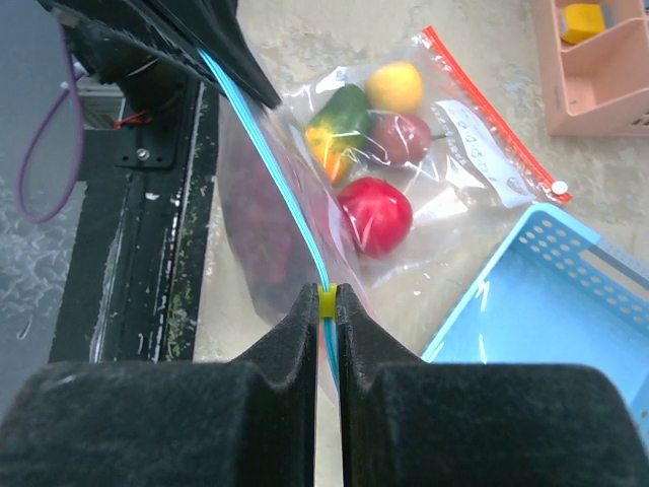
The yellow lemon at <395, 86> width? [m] ~0.065 meters
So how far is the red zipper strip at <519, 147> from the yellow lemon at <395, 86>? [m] ~0.166 meters
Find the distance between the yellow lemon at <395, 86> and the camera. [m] ~0.422 meters
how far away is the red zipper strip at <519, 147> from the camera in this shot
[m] ~0.462 meters
